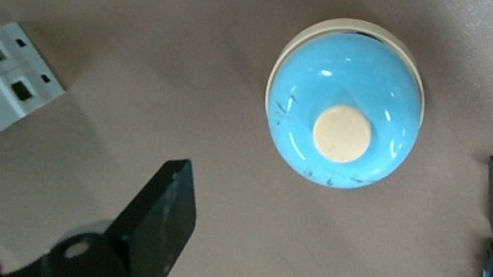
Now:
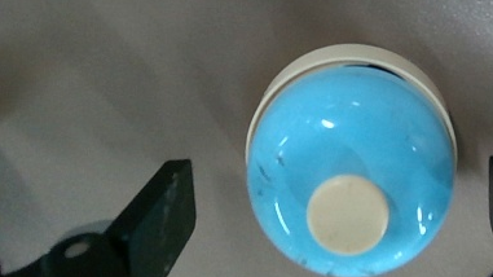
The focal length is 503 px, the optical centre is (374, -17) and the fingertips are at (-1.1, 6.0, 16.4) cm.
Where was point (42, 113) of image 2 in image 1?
[108, 73]
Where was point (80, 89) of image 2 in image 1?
[138, 55]
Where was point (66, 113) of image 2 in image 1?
[127, 73]
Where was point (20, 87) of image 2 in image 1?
[90, 53]
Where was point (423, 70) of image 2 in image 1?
[398, 37]
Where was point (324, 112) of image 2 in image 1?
[324, 65]
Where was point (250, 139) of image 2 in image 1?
[269, 87]
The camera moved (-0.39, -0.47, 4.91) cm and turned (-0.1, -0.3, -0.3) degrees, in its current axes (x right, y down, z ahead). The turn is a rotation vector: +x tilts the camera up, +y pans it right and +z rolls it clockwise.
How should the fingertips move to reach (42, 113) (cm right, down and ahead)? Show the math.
Same point in image 1: (108, 73)
Lens distortion: small
Corrected for the turn = (108, 73) rotated by (0.1, 0.3, 0.3) degrees = (111, 70)
Parallax in x = 111 − 42 = 69 px
Pixels from centre = 111 − 374 = -263 px
Depth = (focal length × move right − pixels from centre × move ahead) / parallax = (503 × (-0.39) − (-263) × 4.91) / 69 = (-196.17 − (-1291.33)) / 69 = 1095.16 / 69 = 15.9 cm
Right of the camera ≈ -10.7 cm
Down from the camera ≈ 4.1 cm
Offset = (right, down, depth) − fingertips = (-10.7, 4.1, 15.9) − (-1.1, 6.0, 16.4) = (-9.6, -1.9, -0.5) cm
Would the fingertips close on that exact spot? no
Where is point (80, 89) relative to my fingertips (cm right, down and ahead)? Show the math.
Same point in image 1: (138, 55)
Lens distortion: small
Corrected for the turn = (138, 55) rotated by (0.1, 0.3, 0.3) degrees = (141, 53)
Parallax in x = 141 − 80 = 61 px
Pixels from centre = 141 − 374 = -233 px
Depth = (focal length × move right − pixels from centre × move ahead) / parallax = (503 × (-0.39) − (-233) × 4.91) / 61 = (-196.17 − (-1144.03)) / 61 = 947.86 / 61 = 15.5 cm
Right of the camera = (x − centre x) × depth / focal length = (80 − 374) × 15.5 / 503 = -9.1 cm
Down from the camera = (y − centre y) × depth / focal length = (89 − (-17)) × 15.5 / 503 = 3.3 cm
Offset = (right, down, depth) − fingertips = (-9.1, 3.3, 15.5) − (-1.1, 6.0, 16.4) = (-8.0, -2.7, -0.9) cm
Would the fingertips close on that exact spot? no
